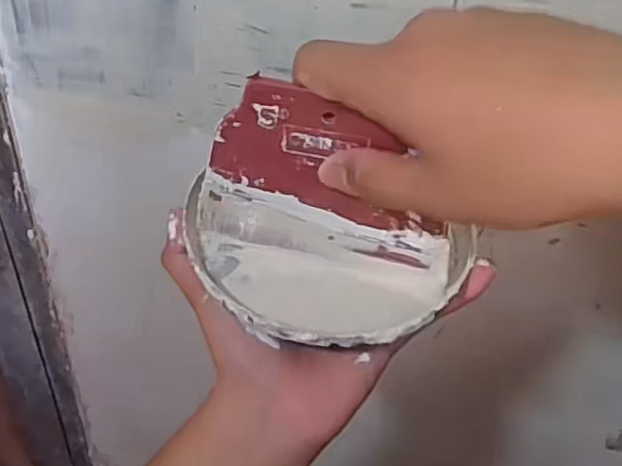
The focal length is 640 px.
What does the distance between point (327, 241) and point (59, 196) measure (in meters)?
0.306

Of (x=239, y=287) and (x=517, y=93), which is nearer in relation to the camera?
(x=517, y=93)

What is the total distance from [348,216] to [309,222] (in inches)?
0.87

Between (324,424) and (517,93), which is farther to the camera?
(324,424)

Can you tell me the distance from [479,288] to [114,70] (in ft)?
0.900

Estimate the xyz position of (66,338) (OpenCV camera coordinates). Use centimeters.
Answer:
(-26.4, 11.5, 65.9)

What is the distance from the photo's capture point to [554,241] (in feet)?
1.593

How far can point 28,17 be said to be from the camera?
1.304 ft

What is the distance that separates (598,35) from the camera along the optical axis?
0.226 meters

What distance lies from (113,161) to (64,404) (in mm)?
373

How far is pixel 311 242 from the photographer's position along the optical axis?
32.9cm

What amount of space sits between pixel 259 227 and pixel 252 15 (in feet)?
0.467

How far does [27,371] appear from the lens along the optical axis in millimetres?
724

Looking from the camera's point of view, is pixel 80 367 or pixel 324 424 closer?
pixel 324 424

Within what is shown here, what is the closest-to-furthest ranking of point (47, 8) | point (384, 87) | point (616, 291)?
1. point (384, 87)
2. point (47, 8)
3. point (616, 291)

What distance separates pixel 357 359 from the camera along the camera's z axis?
0.323 meters

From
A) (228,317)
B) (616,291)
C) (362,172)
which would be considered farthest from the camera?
(616,291)

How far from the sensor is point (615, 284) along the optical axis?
494 mm

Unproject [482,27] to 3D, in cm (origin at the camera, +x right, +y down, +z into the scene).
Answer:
(5.9, -7.3, 23.6)

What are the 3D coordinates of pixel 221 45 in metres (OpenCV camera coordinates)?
(-0.059, -0.122, 0.400)

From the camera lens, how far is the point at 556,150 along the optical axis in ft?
0.701

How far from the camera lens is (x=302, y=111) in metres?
0.274

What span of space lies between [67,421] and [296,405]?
581 millimetres
